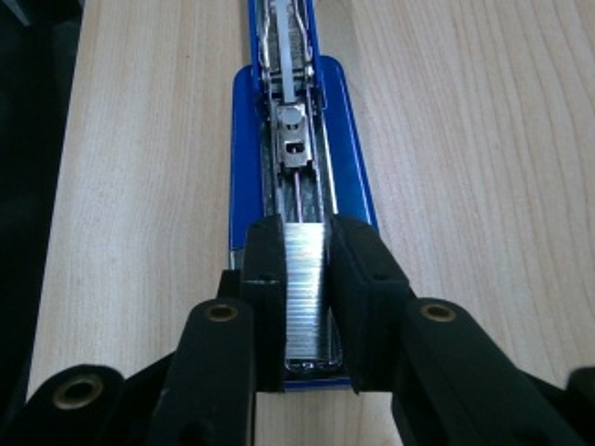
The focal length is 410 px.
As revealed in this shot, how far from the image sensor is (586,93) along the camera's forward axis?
6.91 inches

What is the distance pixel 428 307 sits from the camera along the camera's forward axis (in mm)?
73

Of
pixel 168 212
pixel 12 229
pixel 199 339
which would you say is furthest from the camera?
pixel 12 229

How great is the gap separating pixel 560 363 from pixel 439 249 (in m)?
0.05

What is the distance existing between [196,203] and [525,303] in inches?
5.18

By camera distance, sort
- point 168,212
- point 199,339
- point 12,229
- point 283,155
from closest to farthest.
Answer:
point 199,339 < point 283,155 < point 168,212 < point 12,229

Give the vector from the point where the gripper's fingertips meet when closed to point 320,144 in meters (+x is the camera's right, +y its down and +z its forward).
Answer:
(0.006, -0.035, 0.034)

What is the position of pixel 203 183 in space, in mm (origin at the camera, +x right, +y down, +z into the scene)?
(-40, -17, 171)

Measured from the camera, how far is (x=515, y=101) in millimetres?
176

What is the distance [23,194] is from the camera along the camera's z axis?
0.668 ft

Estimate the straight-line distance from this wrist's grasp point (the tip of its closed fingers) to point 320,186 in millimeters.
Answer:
33

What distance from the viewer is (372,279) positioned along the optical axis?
0.244 ft

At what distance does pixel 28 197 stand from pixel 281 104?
152 millimetres

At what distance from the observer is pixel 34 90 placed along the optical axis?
9.35 inches

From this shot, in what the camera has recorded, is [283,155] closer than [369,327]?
No

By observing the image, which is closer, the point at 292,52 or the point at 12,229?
the point at 292,52

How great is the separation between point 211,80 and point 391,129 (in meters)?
0.09

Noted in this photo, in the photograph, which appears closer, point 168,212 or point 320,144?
point 320,144

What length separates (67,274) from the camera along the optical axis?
161 mm

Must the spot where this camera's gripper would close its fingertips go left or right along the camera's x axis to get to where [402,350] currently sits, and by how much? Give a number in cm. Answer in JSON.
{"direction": "right", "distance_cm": 1.7}

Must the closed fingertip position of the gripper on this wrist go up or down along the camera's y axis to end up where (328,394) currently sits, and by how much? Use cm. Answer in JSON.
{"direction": "down", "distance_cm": 5.4}

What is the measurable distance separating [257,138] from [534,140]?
0.371ft

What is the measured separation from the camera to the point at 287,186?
0.14 meters

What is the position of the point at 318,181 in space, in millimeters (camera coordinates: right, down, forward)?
(7, -14, 138)

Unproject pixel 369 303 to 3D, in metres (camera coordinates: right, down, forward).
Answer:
(0.013, 0.015, 0.074)

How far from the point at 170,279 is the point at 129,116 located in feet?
0.27

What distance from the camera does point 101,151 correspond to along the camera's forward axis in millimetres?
178
